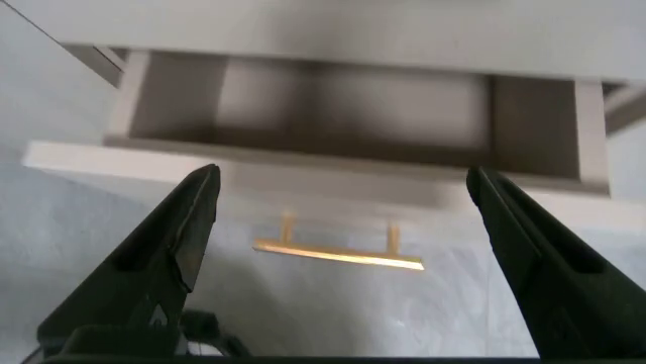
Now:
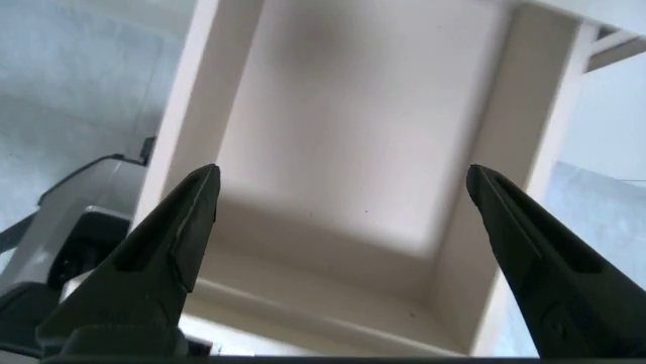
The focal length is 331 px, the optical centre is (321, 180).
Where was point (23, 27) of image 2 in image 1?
[25, 197]
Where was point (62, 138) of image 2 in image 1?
[49, 303]
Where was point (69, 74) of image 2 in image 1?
[62, 233]
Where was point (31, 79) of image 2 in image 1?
[26, 245]
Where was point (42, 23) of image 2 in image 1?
[42, 190]
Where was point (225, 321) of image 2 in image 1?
out of view
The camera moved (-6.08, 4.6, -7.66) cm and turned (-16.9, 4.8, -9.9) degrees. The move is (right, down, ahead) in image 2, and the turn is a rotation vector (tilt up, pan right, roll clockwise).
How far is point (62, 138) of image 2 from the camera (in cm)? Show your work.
Same point in image 1: (49, 303)
Lens distortion: small
Without the rotation = (49, 303) rotated by (16.9, -4.8, 9.9) degrees = (3, 154)
Parallax in x = 3 - 62 = -59 px
Pixels from centre = 3 - 321 = -318 px
Depth = (focal length * move right - pixels from centre * move ahead) / parallax = (331 * (-6.08) - (-318) * (-7.66)) / (-59) = (-2012.48 - 2435.88) / (-59) = -4448.36 / (-59) = 75.4 cm
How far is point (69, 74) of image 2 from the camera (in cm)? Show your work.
Same point in image 1: (62, 233)
Lens distortion: small
Without the rotation = (62, 233) rotated by (16.9, -4.8, 9.9) degrees = (12, 83)
Parallax in x = 12 - 69 = -57 px
Pixels from centre = 12 - 321 = -309 px
Depth = (focal length * move right - pixels from centre * move ahead) / parallax = (331 * (-6.08) - (-309) * (-7.66)) / (-57) = (-2012.48 - 2366.94) / (-57) = -4379.42 / (-57) = 76.8 cm
